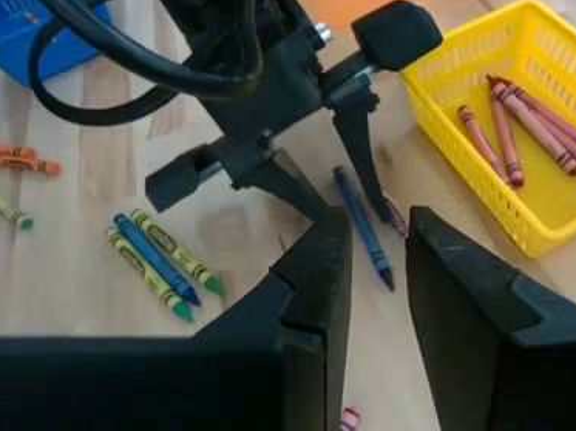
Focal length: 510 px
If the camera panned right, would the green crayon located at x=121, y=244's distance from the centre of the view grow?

Yes

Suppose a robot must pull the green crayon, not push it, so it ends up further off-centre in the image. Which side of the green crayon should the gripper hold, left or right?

Left

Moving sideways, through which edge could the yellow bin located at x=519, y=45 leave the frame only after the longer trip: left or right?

Left

